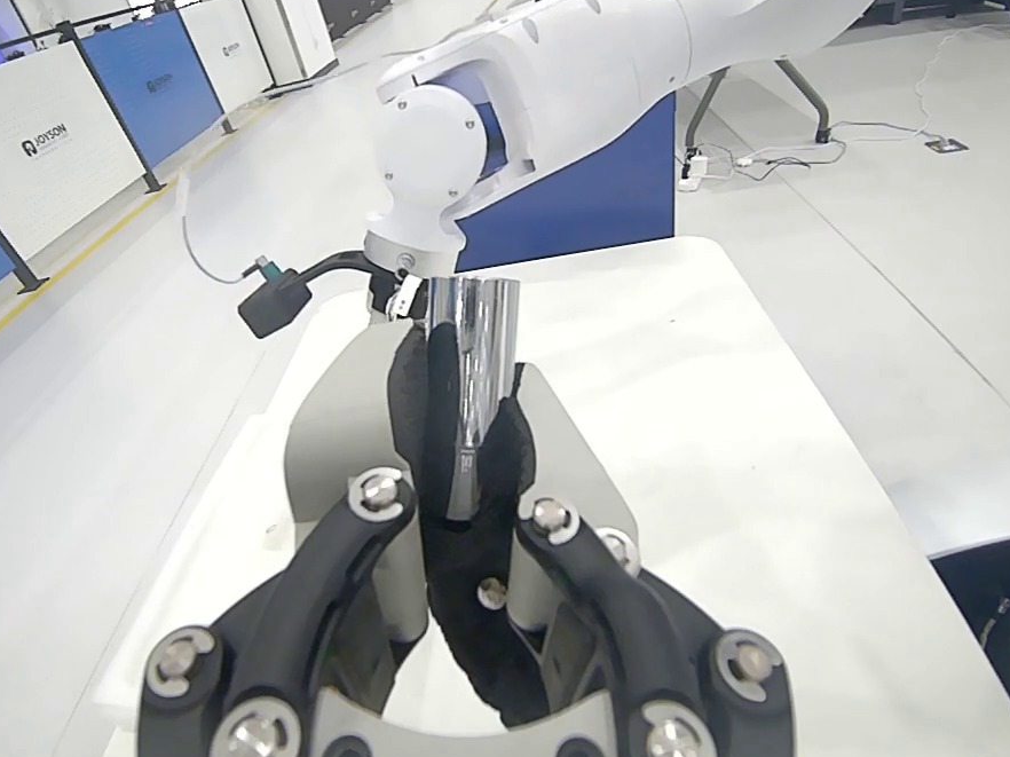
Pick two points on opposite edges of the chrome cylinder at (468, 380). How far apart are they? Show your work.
Actual span ≈ 5.1 cm
Edge pixels: (460, 520), (474, 277)
Apparent span = sqrt((474 - 460)^2 + (520 - 277)^2) = 243 px
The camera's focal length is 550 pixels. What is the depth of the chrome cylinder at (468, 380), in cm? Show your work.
Distance from the camera = focal length * actual span / apparent span = 550 * 5.1 / 243 = 11.5 cm
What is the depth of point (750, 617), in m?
0.36
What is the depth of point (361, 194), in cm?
299.3
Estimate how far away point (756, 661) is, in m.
0.07
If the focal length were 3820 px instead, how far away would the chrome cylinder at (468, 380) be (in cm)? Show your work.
Distance from the camera = focal length * actual span / apparent span = 3820 * 5.1 / 243 = 80.2 cm
